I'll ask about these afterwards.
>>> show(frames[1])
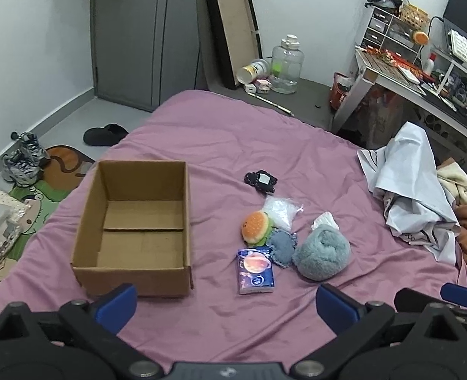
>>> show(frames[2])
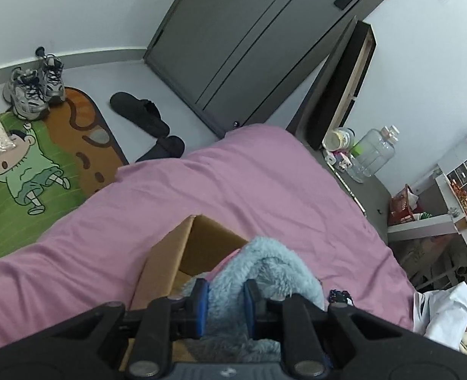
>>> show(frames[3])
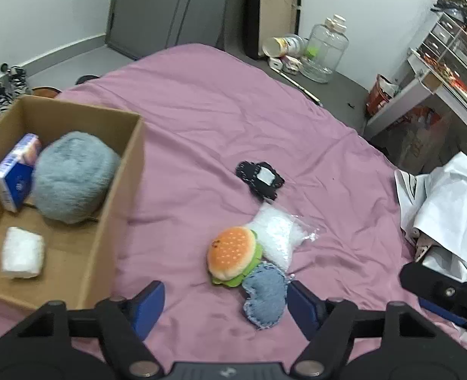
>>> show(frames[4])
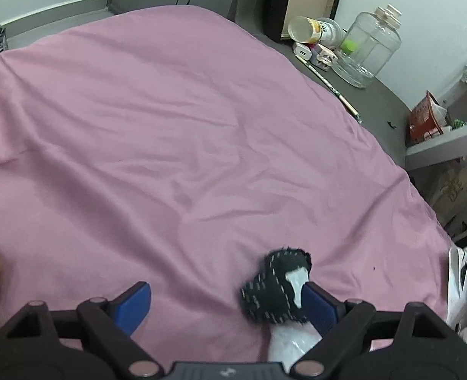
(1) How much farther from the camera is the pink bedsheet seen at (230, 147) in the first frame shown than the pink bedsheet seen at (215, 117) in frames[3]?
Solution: 21.1 cm
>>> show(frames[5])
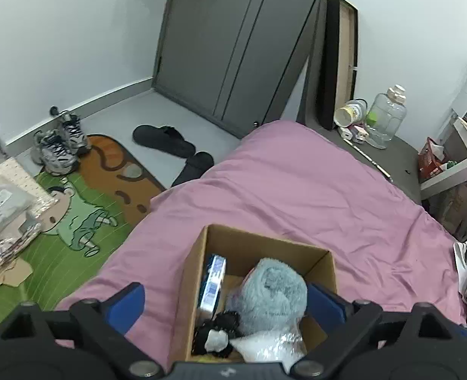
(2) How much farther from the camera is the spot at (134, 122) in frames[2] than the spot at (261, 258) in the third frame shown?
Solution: 79.2 cm
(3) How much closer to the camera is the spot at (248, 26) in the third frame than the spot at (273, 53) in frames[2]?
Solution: 41.0 cm
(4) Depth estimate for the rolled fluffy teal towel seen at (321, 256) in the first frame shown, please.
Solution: 40.8 cm
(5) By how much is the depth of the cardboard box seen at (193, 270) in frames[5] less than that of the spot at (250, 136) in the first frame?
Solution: 42.7 cm
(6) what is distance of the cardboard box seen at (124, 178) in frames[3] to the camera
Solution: 22.7 cm
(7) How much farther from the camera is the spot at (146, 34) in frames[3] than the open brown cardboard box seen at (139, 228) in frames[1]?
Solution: 80.3 cm
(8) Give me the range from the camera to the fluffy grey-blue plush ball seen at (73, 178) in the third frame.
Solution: 22.3 cm
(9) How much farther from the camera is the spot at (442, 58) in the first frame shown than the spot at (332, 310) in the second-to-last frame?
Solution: 70.0 cm
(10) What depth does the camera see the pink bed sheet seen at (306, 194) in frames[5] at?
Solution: 52.0 cm
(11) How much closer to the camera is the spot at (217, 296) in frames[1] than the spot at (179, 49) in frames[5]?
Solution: 95.1 cm
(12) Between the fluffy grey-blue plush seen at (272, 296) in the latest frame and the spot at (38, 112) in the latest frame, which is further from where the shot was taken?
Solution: The spot at (38, 112) in the latest frame
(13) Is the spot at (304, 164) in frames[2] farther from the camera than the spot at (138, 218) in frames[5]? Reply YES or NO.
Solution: NO
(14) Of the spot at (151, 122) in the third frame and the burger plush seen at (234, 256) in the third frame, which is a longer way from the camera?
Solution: The spot at (151, 122) in the third frame
